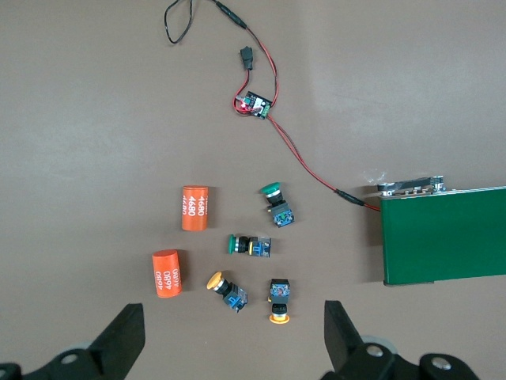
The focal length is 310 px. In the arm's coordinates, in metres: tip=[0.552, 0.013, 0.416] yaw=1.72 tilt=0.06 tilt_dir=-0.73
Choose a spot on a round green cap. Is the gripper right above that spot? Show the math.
Round green cap: at (269, 189)
Going straight down, the gripper lands at: (260, 198)
Offset right in the picture ≈ 0.019 m
Offset up in the picture ≈ 0.019 m
Picture right, in the arm's axes = (cos(yaw), sin(yaw)) = (cos(1.72), sin(1.72)) = (-0.149, 0.989)
Picture up, in the arm's axes = (-sin(yaw), cos(yaw)) = (-0.989, -0.149)
Move = offset right * picture right + offset up * picture up = 0.019 * (-0.149, 0.989) + 0.019 * (-0.989, -0.149) = (-0.022, 0.016) m
Target = tip + move = (0.552, 0.013) + (-0.022, 0.016) = (0.530, 0.029) m
Length of the move = sqrt((-0.022)^2 + 0.016^2) = 0.027 m
Lined up (within 0.02 m)? 0.027 >= 0.02, so no
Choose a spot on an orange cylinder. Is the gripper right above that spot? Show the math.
Orange cylinder: at (194, 193)
Going straight down, the gripper lands at: (260, 198)
Offset right in the picture ≈ -0.117 m
Offset up in the picture ≈ 0.016 m
Picture right, in the arm's axes = (cos(yaw), sin(yaw)) = (cos(1.72), sin(1.72)) = (-0.149, 0.989)
Picture up, in the arm's axes = (-sin(yaw), cos(yaw)) = (-0.989, -0.149)
Move = offset right * picture right + offset up * picture up = -0.117 * (-0.149, 0.989) + 0.016 * (-0.989, -0.149) = (0.002, -0.118) m
Target = tip + move = (0.552, 0.013) + (0.002, -0.118) = (0.554, -0.105) m
Length of the move = sqrt(0.002^2 + (-0.118)^2) = 0.118 m
Lined up (within 0.02 m)? 0.118 >= 0.02, so no
